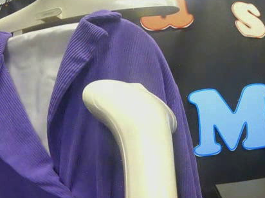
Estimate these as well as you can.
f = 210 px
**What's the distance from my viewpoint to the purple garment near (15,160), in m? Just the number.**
0.232

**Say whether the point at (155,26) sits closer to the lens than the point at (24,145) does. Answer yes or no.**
no

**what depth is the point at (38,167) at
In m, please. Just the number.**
0.238

